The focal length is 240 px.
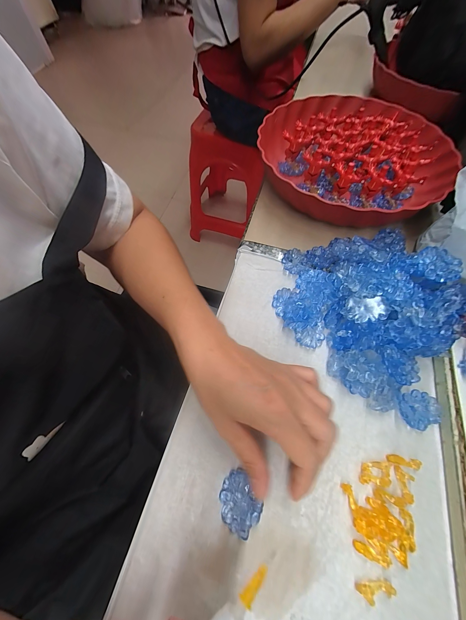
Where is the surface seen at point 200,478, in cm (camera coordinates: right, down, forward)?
(-2.5, 13.1, 18.2)

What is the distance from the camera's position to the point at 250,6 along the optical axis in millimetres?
536

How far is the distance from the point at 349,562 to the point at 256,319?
194mm

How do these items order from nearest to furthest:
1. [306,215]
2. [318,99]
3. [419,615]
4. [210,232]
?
[419,615], [306,215], [318,99], [210,232]

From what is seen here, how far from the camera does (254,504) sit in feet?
0.566

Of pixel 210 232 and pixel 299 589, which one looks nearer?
pixel 299 589

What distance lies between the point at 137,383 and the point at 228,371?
0.175 metres

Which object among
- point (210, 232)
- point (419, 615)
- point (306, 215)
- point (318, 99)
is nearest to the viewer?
point (419, 615)

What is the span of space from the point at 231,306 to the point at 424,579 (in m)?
0.247

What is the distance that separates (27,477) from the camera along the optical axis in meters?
0.200

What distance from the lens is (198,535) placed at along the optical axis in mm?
165

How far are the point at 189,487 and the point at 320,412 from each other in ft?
0.378

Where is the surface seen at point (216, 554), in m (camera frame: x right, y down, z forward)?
(-0.011, 0.171, 0.161)

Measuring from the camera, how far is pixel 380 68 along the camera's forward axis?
0.415 m

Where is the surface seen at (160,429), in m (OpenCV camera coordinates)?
(-0.091, 0.151, 0.297)

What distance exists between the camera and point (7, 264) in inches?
6.14

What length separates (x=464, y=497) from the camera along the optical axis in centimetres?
16.5

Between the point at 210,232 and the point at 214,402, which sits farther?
the point at 210,232

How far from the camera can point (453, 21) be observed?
37.1cm

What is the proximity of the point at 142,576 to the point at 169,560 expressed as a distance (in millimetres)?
20

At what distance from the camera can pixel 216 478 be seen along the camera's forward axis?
182 millimetres

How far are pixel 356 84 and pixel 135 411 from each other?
32.67 inches

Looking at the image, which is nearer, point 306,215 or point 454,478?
point 454,478
